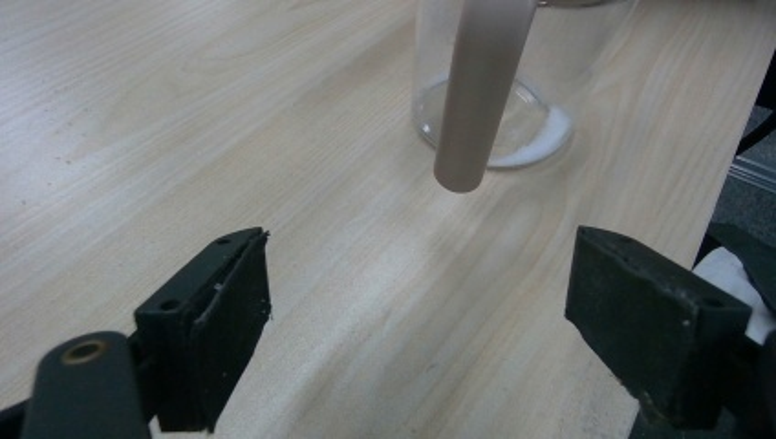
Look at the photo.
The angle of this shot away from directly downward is 35 deg.
